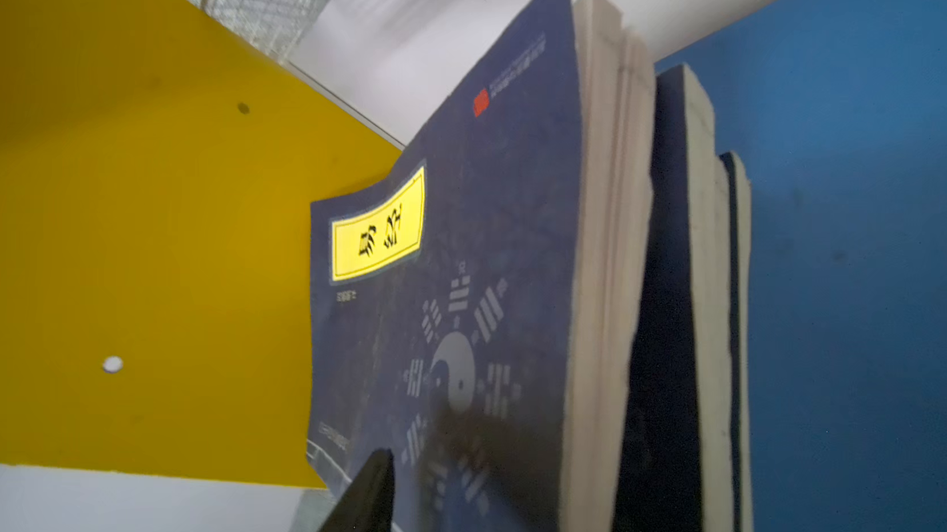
Estimate the gripper-frame move that brings the fingertips to the yellow label at pixel column 378, row 236.
A) right 3.9cm / up 1.4cm / forward 10.1cm
B) left 3.9cm / up 1.4cm / forward 10.1cm
B) left 3.9cm / up 1.4cm / forward 10.1cm
Along the approach axis only, how far from the fingertips to the top book at pixel column 477, row 264?
A) 2.8cm
B) 10.3cm
C) 5.4cm
A) 2.8cm
how far is the top book at pixel column 477, row 264 off the gripper centerline, left or right, in cm?
Right 0.4cm
